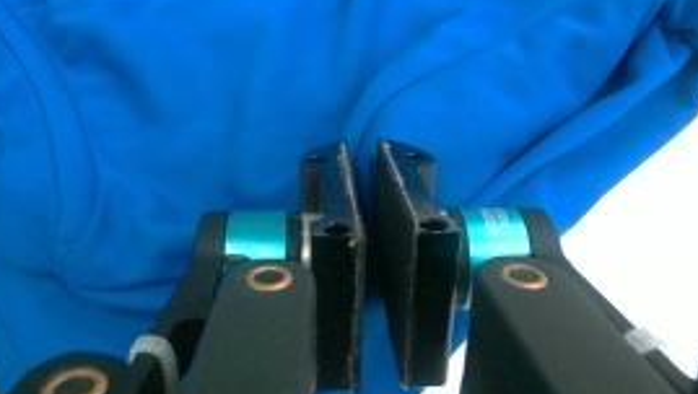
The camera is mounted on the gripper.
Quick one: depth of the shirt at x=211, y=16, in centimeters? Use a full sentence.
Along the camera's viewing axis, the shirt at x=211, y=16 is 17.3 centimeters out.
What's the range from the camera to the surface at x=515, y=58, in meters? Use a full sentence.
Measured from the camera, the surface at x=515, y=58 is 0.166 meters away.
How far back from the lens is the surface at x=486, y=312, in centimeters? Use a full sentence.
Measured from the camera, the surface at x=486, y=312 is 7.2 centimeters away.
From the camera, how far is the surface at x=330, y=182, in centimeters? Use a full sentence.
From where the picture was taken, the surface at x=330, y=182 is about 10.2 centimeters away.
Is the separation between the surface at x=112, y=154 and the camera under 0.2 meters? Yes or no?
Yes.
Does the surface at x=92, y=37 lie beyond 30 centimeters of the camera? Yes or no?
No.
